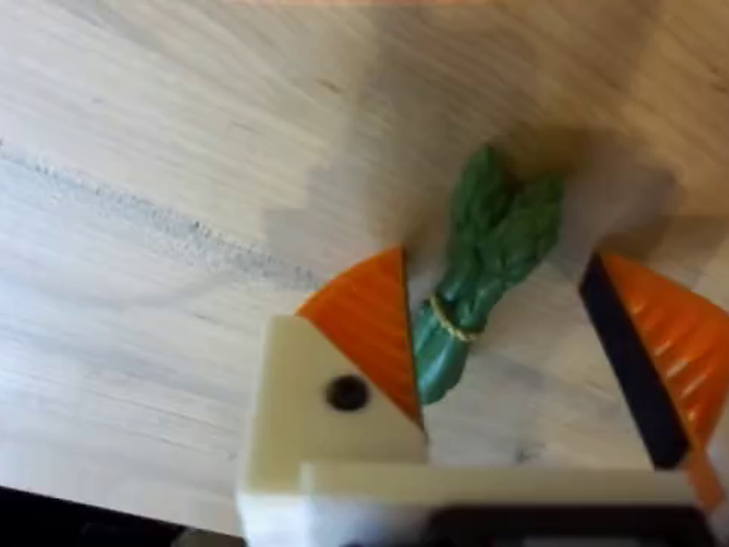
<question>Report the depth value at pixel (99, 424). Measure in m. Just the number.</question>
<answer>0.233</answer>
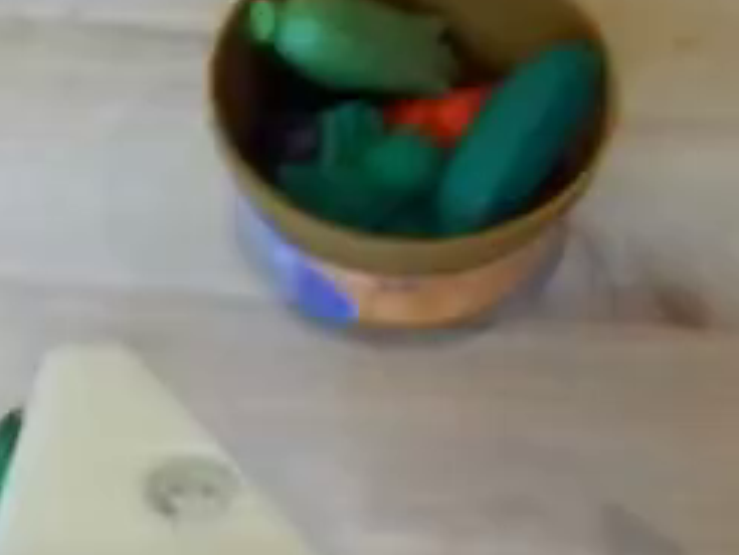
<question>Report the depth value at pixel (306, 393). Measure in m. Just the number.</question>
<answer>0.416</answer>
